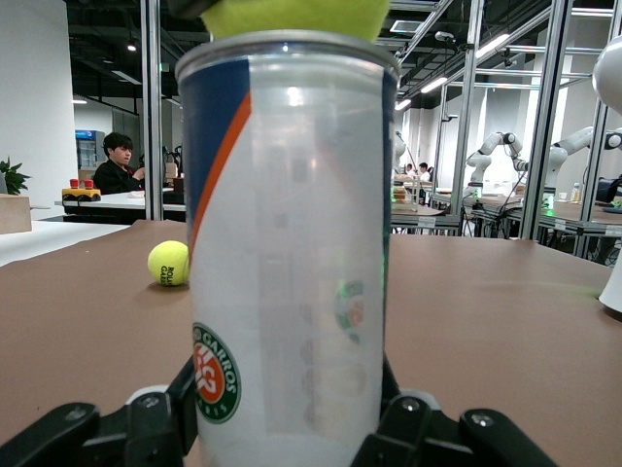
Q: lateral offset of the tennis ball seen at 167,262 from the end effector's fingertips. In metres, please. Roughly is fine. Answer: Something like 0.20 m left.
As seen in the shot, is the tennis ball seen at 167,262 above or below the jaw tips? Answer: The tennis ball seen at 167,262 appears above the jaw tips in the shot.
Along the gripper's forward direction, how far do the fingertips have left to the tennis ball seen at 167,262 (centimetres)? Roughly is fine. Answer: 39 cm or so.
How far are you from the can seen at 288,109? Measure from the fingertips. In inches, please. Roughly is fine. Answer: I'd put it at 5 in.
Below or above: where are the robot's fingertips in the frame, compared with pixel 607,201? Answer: The robot's fingertips appear below pixel 607,201 in the frame.
